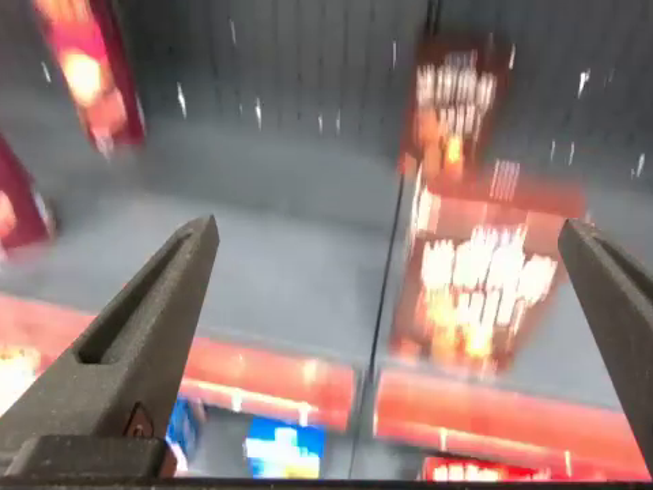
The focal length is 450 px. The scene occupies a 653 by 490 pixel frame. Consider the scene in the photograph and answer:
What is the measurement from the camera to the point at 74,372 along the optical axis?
0.258 ft

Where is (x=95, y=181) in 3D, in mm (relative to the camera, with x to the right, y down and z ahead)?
(-237, -65, 475)

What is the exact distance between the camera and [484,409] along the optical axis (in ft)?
1.041

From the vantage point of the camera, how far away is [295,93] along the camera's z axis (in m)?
0.505

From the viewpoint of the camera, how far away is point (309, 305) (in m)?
0.371

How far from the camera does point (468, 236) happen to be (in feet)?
0.797

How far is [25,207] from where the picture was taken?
0.375 meters

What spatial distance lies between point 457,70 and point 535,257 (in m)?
0.237

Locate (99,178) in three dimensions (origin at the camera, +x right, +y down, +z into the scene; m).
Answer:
(-0.235, -0.069, 0.479)

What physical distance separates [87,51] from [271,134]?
0.196 m

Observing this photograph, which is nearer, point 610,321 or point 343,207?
point 610,321

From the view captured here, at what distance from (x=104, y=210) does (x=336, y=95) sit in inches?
10.50

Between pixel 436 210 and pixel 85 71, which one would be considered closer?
pixel 436 210

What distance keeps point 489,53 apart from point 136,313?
1.358 ft

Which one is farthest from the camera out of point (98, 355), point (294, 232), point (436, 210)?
point (294, 232)

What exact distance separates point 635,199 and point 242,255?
428 millimetres

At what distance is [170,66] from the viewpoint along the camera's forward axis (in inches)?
20.68

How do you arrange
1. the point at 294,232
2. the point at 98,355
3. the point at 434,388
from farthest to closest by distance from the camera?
the point at 294,232, the point at 434,388, the point at 98,355

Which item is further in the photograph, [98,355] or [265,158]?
[265,158]

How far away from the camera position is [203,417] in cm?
70.7

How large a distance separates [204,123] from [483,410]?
1.455 feet

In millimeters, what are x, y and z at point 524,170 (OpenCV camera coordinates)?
(227, -85, 492)

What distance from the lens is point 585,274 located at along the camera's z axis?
0.111 meters
